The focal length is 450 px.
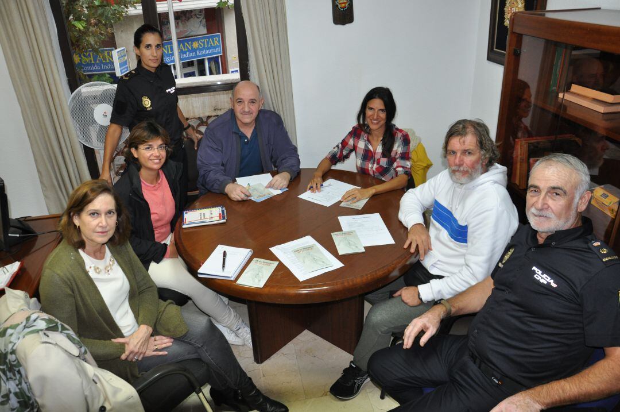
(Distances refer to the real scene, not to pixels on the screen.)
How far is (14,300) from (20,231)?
3.21ft

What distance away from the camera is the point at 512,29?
2.37m

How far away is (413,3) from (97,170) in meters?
3.13

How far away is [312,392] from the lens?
2.45 m

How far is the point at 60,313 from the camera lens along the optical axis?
1.80 metres

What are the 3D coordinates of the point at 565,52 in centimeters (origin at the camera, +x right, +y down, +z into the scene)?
(117, -71, 207)

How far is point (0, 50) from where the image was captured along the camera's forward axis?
342 centimetres

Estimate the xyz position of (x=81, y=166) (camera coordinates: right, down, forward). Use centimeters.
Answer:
(-191, -33, 377)

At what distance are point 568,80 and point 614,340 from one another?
4.12ft

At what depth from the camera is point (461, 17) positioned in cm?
389

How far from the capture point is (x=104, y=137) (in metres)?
3.50

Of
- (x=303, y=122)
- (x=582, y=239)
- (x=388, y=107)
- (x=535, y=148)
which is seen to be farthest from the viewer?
(x=303, y=122)

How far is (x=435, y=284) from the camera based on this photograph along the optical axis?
2.09 metres

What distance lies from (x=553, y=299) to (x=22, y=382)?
1768mm

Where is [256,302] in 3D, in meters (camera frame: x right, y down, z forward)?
(-0.28, 0.51, 2.39)

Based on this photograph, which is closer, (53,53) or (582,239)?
(582,239)

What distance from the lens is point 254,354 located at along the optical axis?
2658 mm

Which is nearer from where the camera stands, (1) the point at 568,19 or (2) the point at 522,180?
(1) the point at 568,19

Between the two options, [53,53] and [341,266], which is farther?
[53,53]

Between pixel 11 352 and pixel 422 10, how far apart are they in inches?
148

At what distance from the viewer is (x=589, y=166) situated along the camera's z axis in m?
2.03

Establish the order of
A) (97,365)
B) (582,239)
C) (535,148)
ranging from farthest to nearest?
(535,148) > (97,365) > (582,239)

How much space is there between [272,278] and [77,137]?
8.31 feet
